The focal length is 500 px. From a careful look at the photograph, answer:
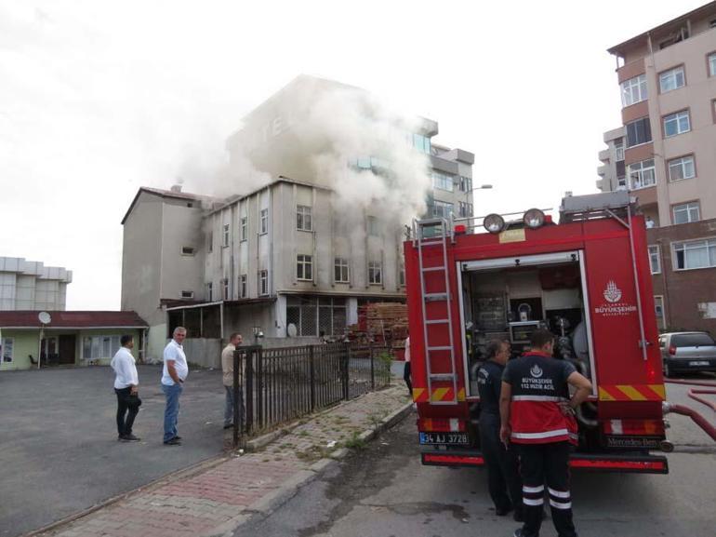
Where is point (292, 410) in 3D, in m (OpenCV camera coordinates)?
(-1.07, 2.31, 8.11)

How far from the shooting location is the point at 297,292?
81.5 ft

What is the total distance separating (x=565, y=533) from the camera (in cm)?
351

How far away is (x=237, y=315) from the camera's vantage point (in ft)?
91.5

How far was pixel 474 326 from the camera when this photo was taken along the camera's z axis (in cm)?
559

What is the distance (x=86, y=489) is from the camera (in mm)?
5105

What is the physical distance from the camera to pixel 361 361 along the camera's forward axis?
11.8 m

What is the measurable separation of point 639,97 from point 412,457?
29.2 metres

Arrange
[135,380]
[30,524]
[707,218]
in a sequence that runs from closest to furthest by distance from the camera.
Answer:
1. [30,524]
2. [135,380]
3. [707,218]

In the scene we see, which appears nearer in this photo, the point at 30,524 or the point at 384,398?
the point at 30,524

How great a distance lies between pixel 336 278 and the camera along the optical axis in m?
26.9

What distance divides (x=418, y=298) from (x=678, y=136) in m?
27.1

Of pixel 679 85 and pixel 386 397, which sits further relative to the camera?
pixel 679 85

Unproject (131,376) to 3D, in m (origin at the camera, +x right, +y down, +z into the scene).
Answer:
(-3.29, 1.57, 7.25)

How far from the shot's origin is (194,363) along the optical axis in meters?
25.6

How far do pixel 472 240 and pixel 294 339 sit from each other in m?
17.9

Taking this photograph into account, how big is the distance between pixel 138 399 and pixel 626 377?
21.0ft

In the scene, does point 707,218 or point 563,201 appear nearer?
point 563,201

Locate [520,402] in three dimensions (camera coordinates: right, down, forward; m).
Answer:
(1.21, 1.00, 3.73)

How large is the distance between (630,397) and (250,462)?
4.11 metres

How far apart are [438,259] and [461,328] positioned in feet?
2.40

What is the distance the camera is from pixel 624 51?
2945 centimetres

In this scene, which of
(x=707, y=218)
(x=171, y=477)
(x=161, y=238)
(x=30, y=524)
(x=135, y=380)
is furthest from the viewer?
(x=161, y=238)
